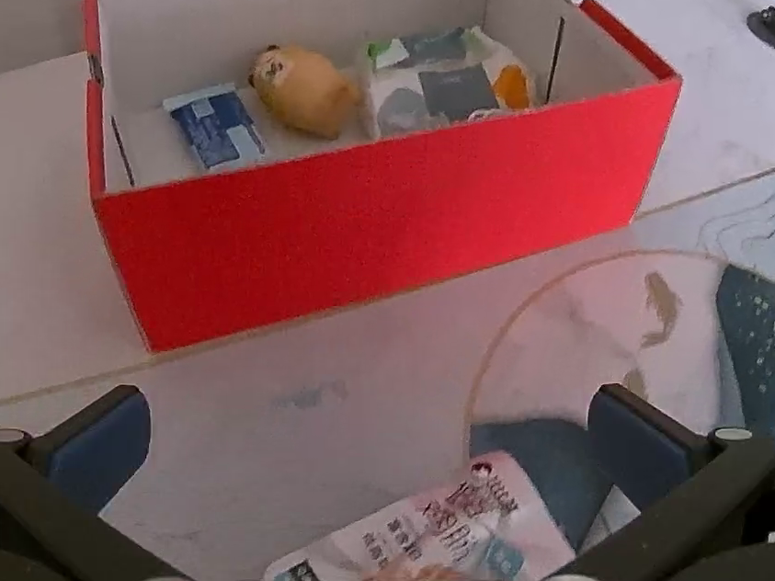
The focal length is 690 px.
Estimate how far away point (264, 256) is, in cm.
29.7
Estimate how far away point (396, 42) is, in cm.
42.2
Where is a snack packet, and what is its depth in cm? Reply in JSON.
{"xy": [451, 535], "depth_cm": 24.9}
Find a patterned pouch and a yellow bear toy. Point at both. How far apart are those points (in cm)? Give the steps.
Patterned pouch: at (447, 85), depth ≈ 40.9 cm
Yellow bear toy: at (304, 89), depth ≈ 40.9 cm
Difference across the image ≈ 8.6 cm
Depth difference = 40.9 − 40.9 = 0.0 cm
Total distance = √(difference across the image² + depth difference²) = √(8.6² + 0.0²) = 8.6 cm
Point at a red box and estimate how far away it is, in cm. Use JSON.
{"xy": [378, 222], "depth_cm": 30.7}
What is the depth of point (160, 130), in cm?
44.2
